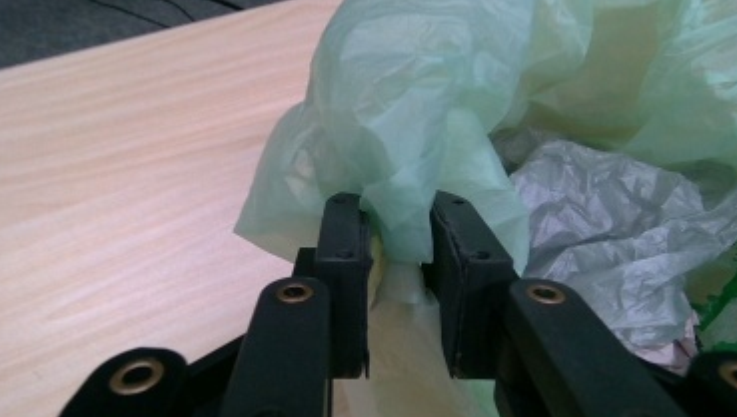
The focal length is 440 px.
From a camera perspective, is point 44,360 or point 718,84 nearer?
point 718,84

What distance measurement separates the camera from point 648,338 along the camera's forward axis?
13.3cm

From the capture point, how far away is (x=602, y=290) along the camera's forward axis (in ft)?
0.446

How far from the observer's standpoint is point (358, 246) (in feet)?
0.265

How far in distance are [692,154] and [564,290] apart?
13.6cm

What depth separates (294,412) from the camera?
49mm

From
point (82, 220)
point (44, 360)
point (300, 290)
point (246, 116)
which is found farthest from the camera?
point (246, 116)

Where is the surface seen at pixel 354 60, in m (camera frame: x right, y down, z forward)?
(-0.003, -0.032, 0.094)

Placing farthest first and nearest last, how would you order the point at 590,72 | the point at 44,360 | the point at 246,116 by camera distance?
the point at 246,116, the point at 44,360, the point at 590,72

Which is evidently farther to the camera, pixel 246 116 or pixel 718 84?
pixel 246 116

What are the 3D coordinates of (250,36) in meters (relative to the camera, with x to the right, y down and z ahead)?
(-0.086, -0.125, 0.312)

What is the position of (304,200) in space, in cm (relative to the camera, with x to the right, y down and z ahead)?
(-1.6, -0.2, 11.0)

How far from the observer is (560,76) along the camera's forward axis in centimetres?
17.6

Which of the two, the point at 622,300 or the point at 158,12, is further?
the point at 158,12

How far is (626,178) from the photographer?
0.160 m

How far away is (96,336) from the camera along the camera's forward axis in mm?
214

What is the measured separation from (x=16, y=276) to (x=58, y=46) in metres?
1.135

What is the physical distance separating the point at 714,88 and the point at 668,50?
0.088 feet

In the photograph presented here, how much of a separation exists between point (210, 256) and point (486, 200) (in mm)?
176

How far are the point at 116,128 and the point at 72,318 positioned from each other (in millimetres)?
118

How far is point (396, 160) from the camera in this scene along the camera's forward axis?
88 millimetres

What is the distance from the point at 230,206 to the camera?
0.252 metres
